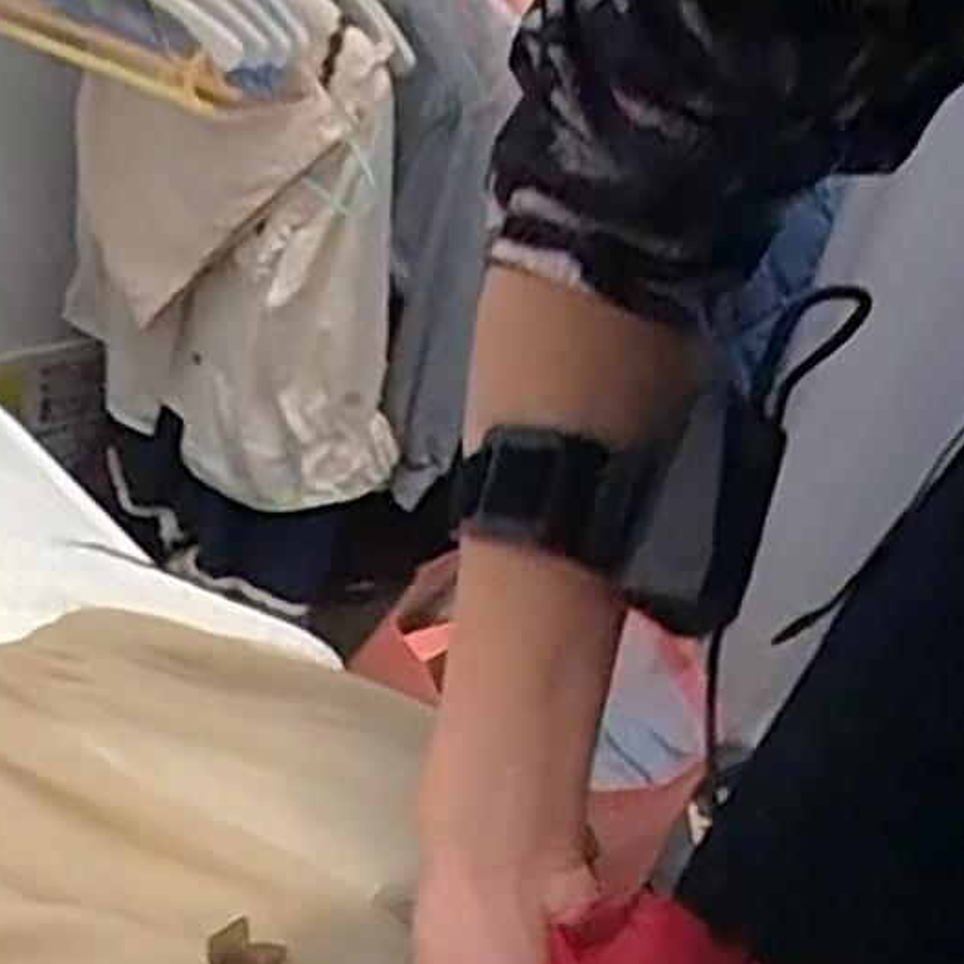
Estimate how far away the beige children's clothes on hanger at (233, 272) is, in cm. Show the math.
Edge pixels: (349, 30), (345, 502)
Real span ≈ 37.9 cm
Apparent span = sqrt((349 - 345)^2 + (502 - 30)^2) = 472 px
Focal length ≈ 1370 px
Distance from the camera = focal length * real span / apparent span = 1370 * 37.9 / 472 = 110.0 cm
